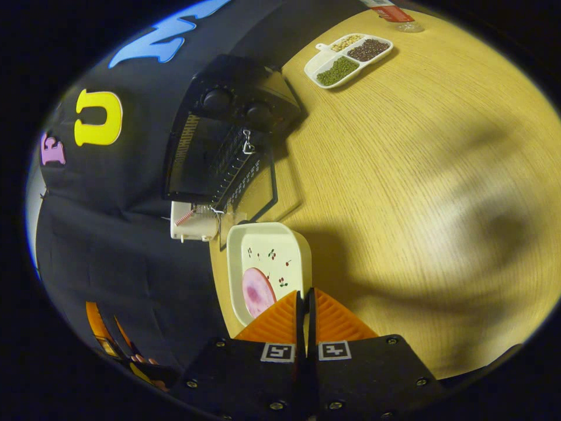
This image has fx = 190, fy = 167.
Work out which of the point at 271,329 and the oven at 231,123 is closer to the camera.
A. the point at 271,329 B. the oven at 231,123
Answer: A.
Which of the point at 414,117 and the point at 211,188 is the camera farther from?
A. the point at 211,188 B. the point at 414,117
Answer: A.
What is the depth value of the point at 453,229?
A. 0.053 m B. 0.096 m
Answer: B.
